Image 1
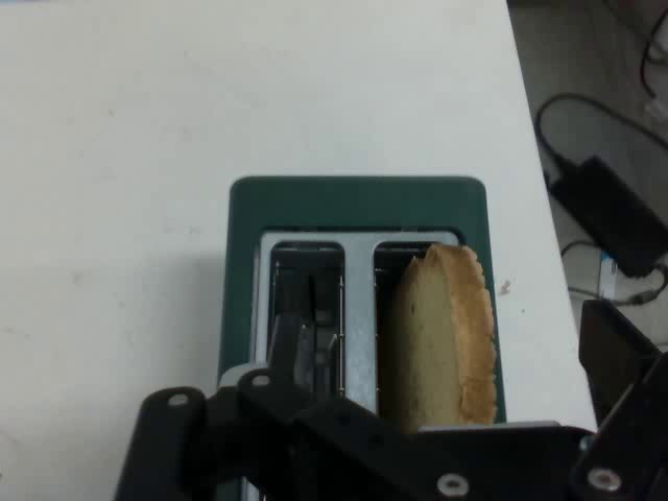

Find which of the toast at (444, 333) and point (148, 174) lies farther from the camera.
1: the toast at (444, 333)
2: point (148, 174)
2
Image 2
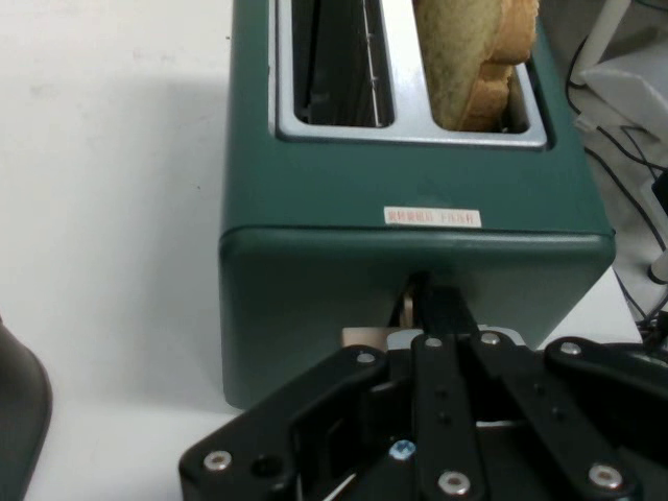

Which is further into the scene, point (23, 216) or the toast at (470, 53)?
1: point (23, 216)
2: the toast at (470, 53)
1
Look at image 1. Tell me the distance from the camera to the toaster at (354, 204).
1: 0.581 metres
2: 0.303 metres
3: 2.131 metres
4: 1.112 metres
2
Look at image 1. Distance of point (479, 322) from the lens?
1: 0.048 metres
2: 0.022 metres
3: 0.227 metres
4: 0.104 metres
3
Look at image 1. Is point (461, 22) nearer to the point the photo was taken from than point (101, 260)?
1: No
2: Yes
1
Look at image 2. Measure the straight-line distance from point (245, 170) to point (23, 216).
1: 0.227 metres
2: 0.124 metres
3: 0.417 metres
1
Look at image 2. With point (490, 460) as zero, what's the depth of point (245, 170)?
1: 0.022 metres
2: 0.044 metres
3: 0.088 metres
3
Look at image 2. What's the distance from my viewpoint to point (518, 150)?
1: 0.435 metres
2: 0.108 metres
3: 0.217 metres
3
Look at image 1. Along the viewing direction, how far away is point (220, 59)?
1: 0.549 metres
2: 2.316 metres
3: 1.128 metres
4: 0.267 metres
1
